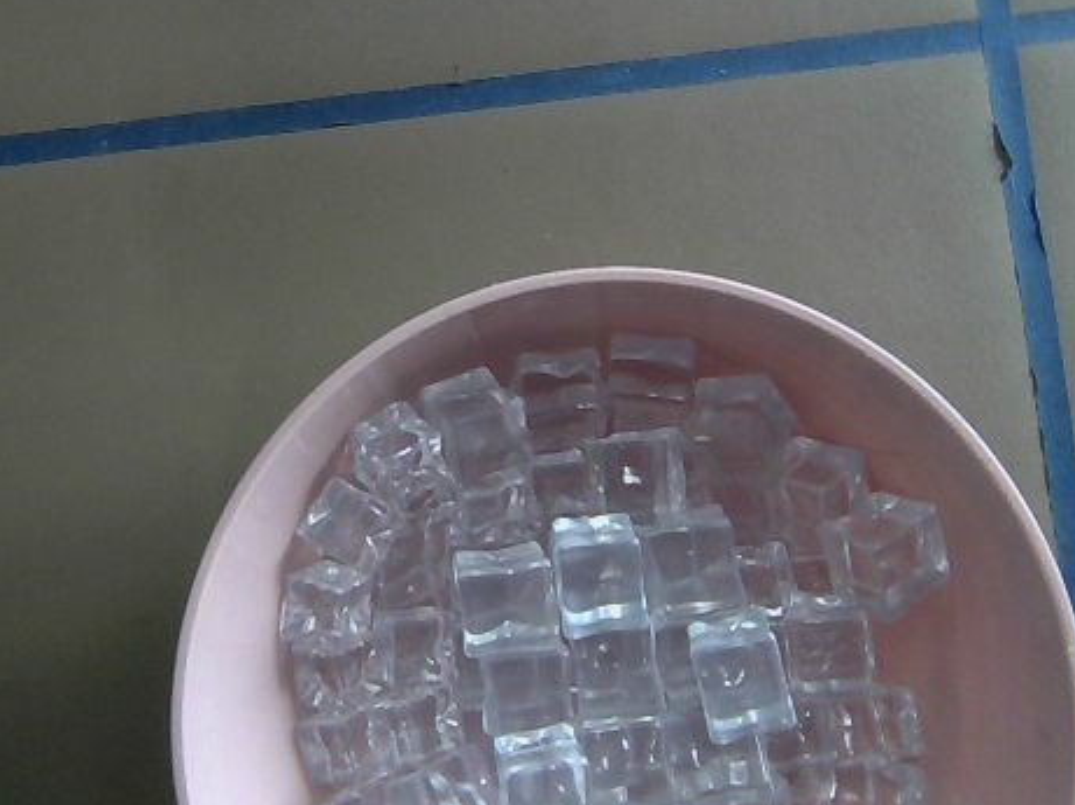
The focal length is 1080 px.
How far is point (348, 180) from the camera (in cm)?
35.1
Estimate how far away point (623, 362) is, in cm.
29.6
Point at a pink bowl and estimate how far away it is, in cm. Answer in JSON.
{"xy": [987, 654], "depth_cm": 26.5}
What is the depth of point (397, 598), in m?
0.293
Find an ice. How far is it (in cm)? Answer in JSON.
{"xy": [889, 558], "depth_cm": 28.0}
